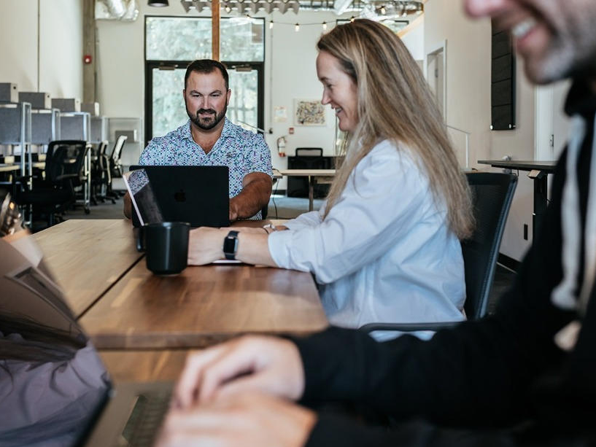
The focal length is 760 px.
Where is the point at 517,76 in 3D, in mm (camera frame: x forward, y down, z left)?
(6808, -1327, -1977)

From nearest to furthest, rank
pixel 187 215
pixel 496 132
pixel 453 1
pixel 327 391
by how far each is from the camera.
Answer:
pixel 327 391 → pixel 187 215 → pixel 496 132 → pixel 453 1

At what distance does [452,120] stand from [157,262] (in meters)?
8.16

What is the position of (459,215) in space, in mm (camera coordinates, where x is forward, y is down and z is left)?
(1833, -19, -390)

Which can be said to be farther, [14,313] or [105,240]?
[105,240]

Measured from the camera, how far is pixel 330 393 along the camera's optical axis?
850 millimetres

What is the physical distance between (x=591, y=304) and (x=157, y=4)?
1269 centimetres

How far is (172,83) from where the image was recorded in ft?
52.4

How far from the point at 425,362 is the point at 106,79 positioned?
51.5ft

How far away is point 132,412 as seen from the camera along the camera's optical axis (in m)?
0.82

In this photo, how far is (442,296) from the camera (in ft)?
5.99

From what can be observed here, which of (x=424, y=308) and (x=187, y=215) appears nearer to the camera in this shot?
(x=424, y=308)

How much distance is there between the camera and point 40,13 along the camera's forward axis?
1248 cm

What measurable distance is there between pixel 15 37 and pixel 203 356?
11.4 metres

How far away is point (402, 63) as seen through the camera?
75.2 inches

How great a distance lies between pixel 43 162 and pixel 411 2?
21.6ft

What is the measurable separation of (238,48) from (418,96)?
14626mm

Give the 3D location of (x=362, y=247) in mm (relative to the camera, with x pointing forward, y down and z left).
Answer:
(1727, 55, -147)

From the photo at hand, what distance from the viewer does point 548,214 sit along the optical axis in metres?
0.94

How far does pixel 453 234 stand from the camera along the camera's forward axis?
6.14ft

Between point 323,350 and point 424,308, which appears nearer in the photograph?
point 323,350

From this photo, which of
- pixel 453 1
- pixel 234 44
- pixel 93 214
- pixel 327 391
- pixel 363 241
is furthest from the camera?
pixel 234 44

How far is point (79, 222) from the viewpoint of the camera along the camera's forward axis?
9.20ft
